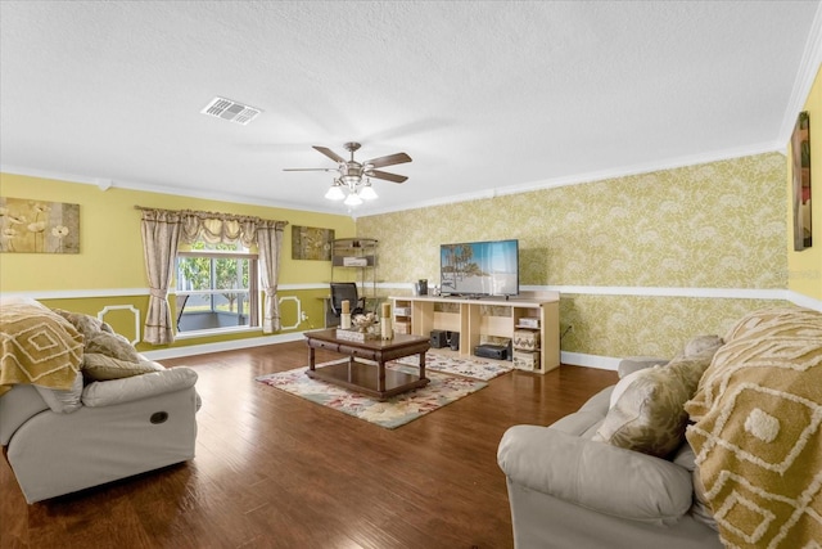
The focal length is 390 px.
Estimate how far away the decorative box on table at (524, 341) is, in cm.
460.2
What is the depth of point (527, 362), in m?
4.59
